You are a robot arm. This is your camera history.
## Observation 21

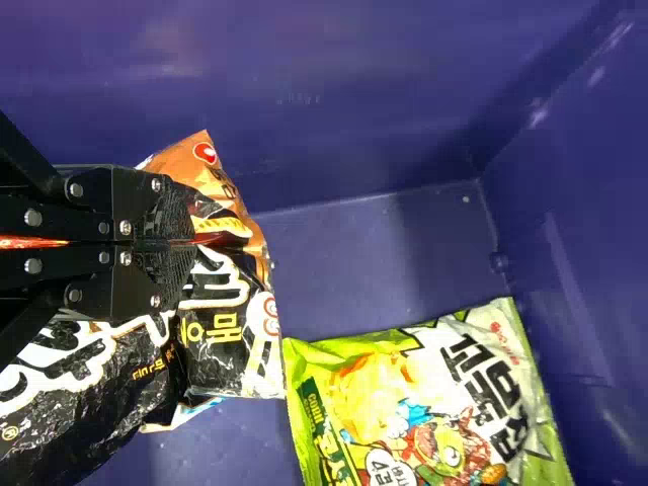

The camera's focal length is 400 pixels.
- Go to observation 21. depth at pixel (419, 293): 27.2 cm
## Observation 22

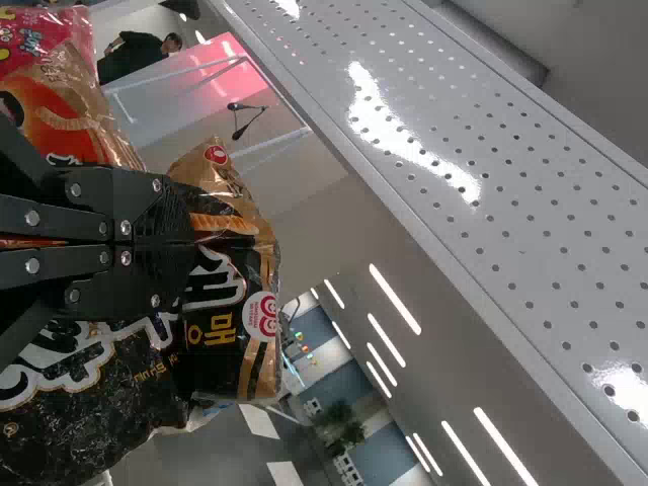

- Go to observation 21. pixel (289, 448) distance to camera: 24.7 cm
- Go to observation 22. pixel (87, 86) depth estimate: 31.4 cm
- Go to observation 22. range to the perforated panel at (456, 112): 35.2 cm
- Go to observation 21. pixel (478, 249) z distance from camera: 28.3 cm
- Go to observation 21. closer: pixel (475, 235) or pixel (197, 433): Pixel (197, 433)
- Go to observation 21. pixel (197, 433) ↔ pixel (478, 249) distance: 22.3 cm
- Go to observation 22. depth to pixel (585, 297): 26.2 cm
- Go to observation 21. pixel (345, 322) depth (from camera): 26.5 cm
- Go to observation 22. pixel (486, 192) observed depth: 30.7 cm
